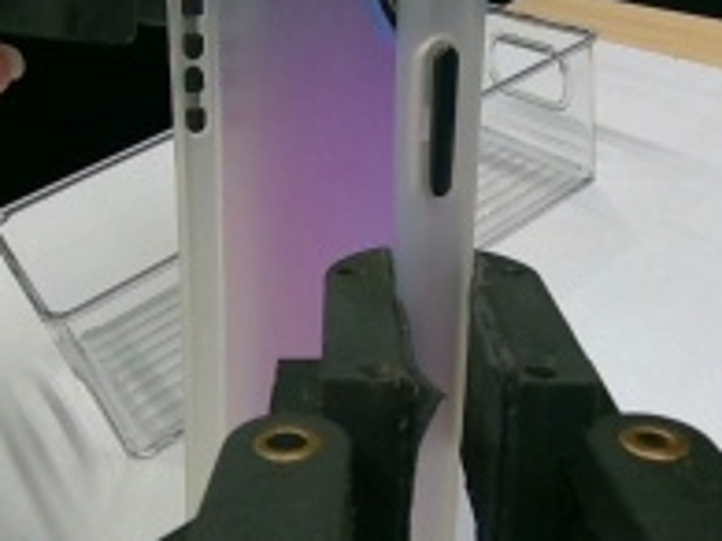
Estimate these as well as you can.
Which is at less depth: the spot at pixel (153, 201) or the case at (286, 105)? The case at (286, 105)
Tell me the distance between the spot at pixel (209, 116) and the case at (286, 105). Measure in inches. 0.6 in
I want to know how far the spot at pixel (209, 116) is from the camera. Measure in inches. 5.6 in
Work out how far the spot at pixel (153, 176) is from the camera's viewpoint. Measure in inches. 19.1 in
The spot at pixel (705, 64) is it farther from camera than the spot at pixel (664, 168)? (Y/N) Y
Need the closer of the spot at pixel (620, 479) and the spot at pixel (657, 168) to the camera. The spot at pixel (620, 479)
